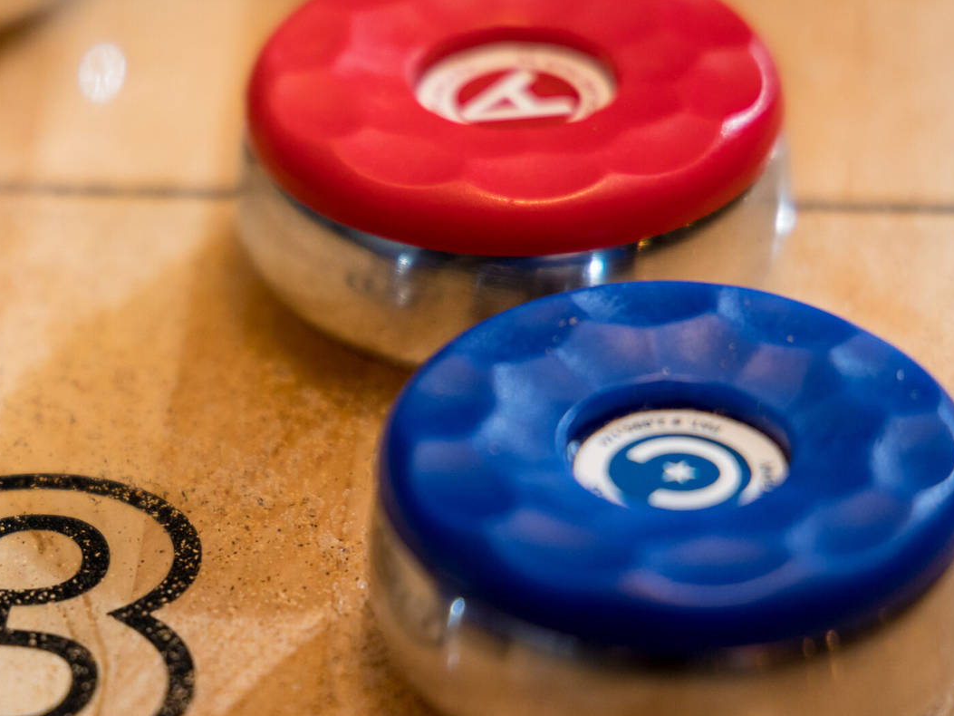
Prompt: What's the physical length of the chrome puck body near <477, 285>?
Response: 56 mm

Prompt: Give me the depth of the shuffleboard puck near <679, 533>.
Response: 256 mm

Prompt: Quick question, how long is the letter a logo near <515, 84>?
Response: 22 mm

